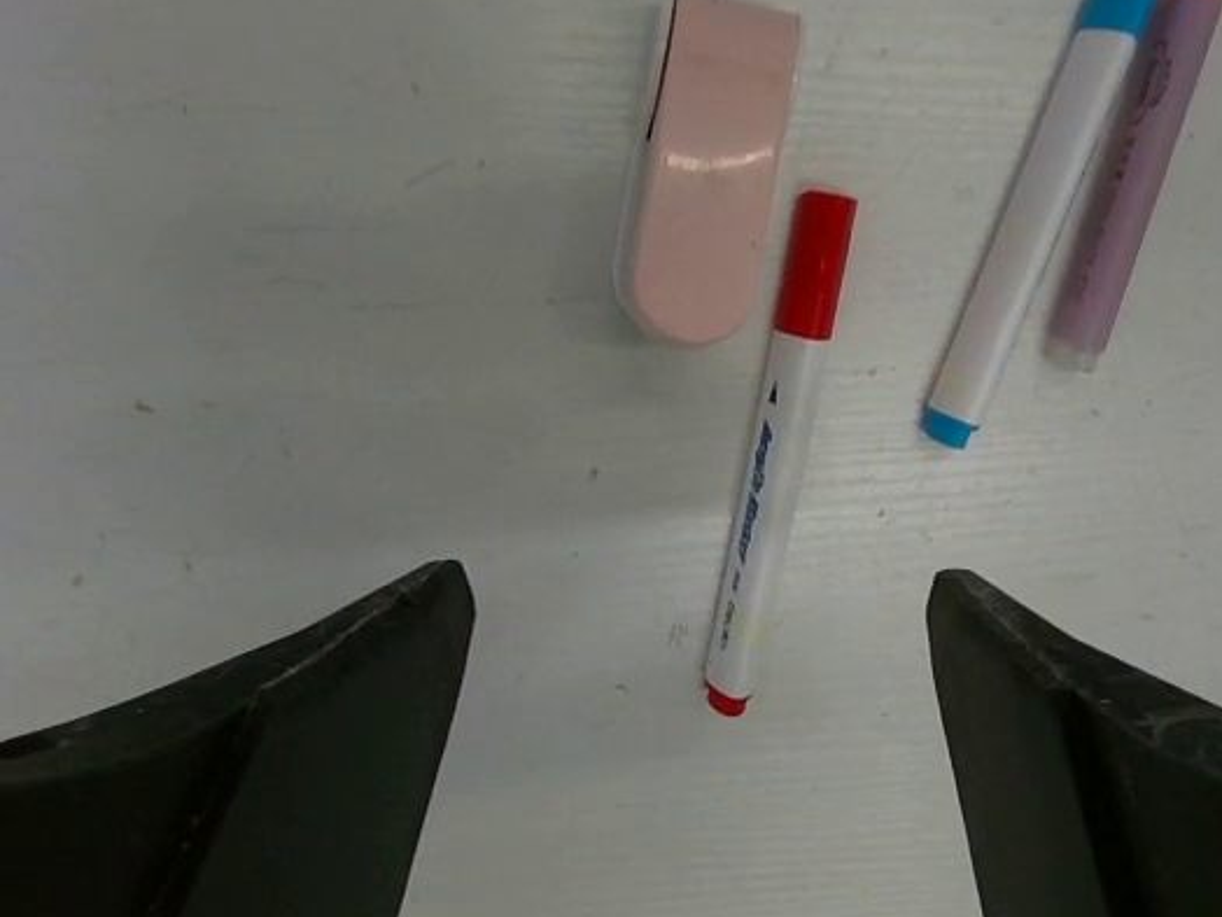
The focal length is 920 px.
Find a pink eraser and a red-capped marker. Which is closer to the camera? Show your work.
Pink eraser: pixel (707, 159), depth ≈ 15.8 cm
Red-capped marker: pixel (777, 446), depth ≈ 20.5 cm
Depths: 15.8 < 20.5
Closer to the camera: pink eraser
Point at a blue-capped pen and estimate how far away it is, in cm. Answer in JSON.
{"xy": [1050, 183], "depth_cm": 19.6}
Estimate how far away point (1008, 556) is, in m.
0.230
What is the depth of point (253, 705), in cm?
8.7
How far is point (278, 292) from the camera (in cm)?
18.8
